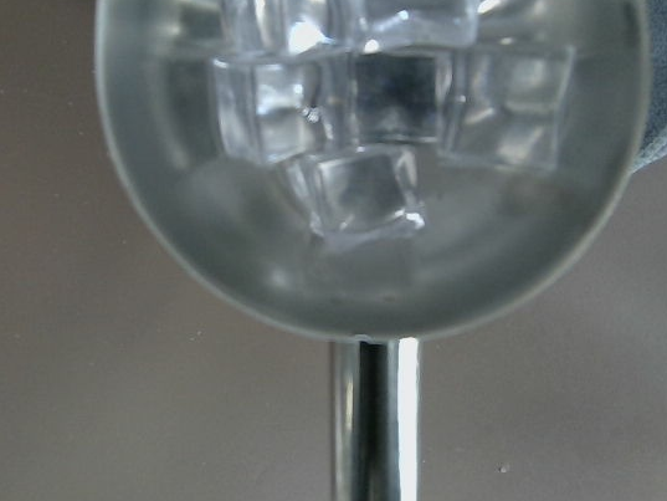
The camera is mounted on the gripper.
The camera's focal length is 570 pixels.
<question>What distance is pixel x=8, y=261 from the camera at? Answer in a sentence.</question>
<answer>Relative to the camera, pixel x=8, y=261 sits at a depth of 285 mm.</answer>
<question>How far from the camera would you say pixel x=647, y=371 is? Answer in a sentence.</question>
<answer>Pixel x=647, y=371 is at a depth of 339 mm.</answer>
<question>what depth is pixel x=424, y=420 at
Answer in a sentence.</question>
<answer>The distance from the camera to pixel x=424, y=420 comes out to 345 mm.</answer>
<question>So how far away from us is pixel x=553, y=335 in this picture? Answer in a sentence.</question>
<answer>Measured from the camera, pixel x=553, y=335 is 324 mm away.</answer>
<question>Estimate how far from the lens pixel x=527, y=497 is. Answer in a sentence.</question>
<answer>The camera sees pixel x=527, y=497 at a depth of 377 mm.</answer>
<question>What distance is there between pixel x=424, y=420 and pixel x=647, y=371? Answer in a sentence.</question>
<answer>Pixel x=424, y=420 and pixel x=647, y=371 are 132 mm apart.</answer>
